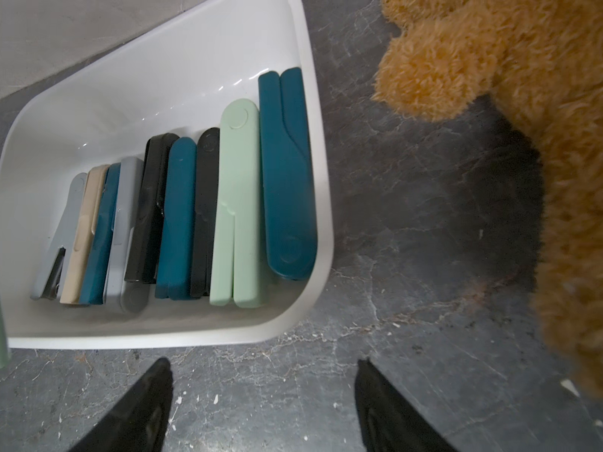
Query: Which is closer to where the photo was taken from, the point at (300, 128) or the point at (202, 170)?
Result: Looking at the point at (300, 128) and the point at (202, 170), what sits nearer the lens is the point at (300, 128).
Query: Tell me which of the point at (186, 106) and the dark stone floor seen at (407, 274) sits nearer to the lens.
Result: Comparing the point at (186, 106) with the dark stone floor seen at (407, 274), the nearer to the camera is the dark stone floor seen at (407, 274).
Query: What's the depth of the point at (424, 80) in this frame?
Result: From the viewpoint of this photo, the point at (424, 80) is 0.148 meters away.
Query: How far is it from the dark stone floor seen at (407, 274) over to the point at (202, 170)?
Result: The vector from the dark stone floor seen at (407, 274) to the point at (202, 170) has a length of 0.179 meters.
Query: Camera-to-point at (185, 127) range?
Result: Looking through the camera, the point at (185, 127) is about 0.264 meters away.
